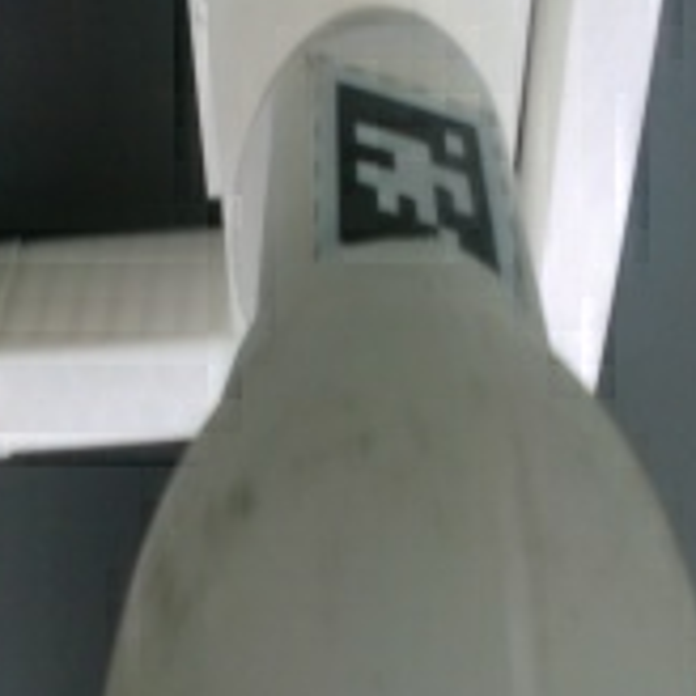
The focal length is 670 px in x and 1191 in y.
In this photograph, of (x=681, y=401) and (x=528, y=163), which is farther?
(x=681, y=401)

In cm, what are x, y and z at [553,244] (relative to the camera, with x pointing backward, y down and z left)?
(-18.5, -1.6, -5.7)

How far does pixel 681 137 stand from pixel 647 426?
67 millimetres

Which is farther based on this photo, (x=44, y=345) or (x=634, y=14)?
(x=44, y=345)

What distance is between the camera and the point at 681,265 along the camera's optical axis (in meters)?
0.22

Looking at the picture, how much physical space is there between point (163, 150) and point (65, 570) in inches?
4.72

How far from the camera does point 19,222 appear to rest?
20.6 cm

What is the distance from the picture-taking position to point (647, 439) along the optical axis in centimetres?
24.7

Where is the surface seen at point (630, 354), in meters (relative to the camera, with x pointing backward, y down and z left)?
(-0.232, 0.001, -0.098)

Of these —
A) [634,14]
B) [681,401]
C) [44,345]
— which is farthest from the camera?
[681,401]

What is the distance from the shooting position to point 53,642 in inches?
11.06

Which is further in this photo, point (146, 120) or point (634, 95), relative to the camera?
point (146, 120)

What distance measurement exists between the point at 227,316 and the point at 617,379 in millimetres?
138

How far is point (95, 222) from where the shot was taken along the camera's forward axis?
0.21 m

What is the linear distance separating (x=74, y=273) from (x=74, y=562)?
91mm

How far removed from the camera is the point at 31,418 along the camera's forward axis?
193 millimetres

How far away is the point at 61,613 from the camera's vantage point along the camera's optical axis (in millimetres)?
274

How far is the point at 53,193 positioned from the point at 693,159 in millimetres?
194

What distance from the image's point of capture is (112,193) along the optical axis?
203 millimetres

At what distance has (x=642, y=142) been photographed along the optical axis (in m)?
0.20

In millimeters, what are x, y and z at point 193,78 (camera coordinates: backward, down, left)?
(-191, -43, 44)

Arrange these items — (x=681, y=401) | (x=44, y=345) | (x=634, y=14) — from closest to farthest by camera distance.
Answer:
(x=634, y=14), (x=44, y=345), (x=681, y=401)

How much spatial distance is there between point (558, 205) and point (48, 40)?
14.1cm
